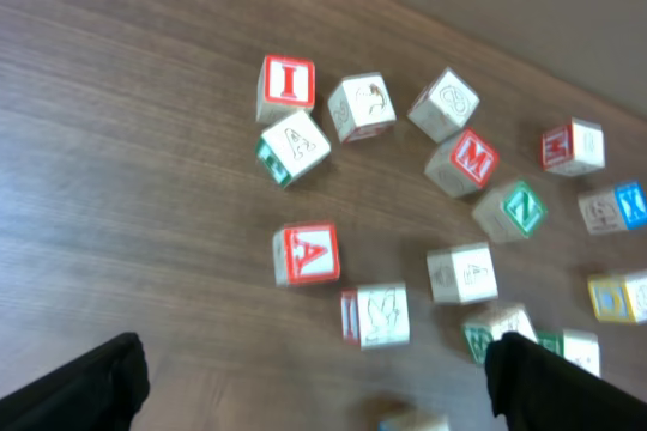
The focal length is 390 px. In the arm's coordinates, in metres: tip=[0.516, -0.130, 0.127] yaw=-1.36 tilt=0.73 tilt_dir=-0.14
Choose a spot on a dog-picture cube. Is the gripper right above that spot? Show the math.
Dog-picture cube: at (374, 304)
Where the gripper would land: (249, 326)
Gap right in the picture: about 0.063 m
Gap up in the picture: about 0.012 m
Picture right, in the arm's axes = (cos(yaw), sin(yaw)) = (cos(-1.36), sin(-1.36)) = (0.209, -0.978)
Picture up, in the arm's axes = (-sin(yaw), cos(yaw)) = (0.978, 0.209)
Move = gap right * picture right + gap up * picture up = 0.063 * (0.209, -0.978) + 0.012 * (0.978, 0.209) = (0.025, -0.059) m
Target = tip + move = (0.516, -0.130) + (0.025, -0.059) = (0.541, -0.189) m
Distance to move = sqrt(0.025^2 + (-0.059)^2) = 0.064 m
Lined up (within 0.02 m)? 0.064 >= 0.02, so no
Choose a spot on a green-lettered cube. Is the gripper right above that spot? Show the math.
Green-lettered cube: at (294, 145)
Where the gripper would land: (249, 326)
Gap right in the picture: about 0.015 m
Gap up in the picture: about 0.099 m
Picture right, in the arm's axes = (cos(yaw), sin(yaw)) = (cos(-1.36), sin(-1.36)) = (0.209, -0.978)
Picture up, in the arm's axes = (-sin(yaw), cos(yaw)) = (0.978, 0.209)
Move = gap right * picture right + gap up * picture up = 0.015 * (0.209, -0.978) + 0.099 * (0.978, 0.209) = (0.100, 0.006) m
Target = tip + move = (0.516, -0.130) + (0.100, 0.006) = (0.616, -0.124) m
Distance to move = sqrt(0.100^2 + 0.006^2) = 0.100 m
Lined up (within 0.02 m)? 0.100 >= 0.02, so no
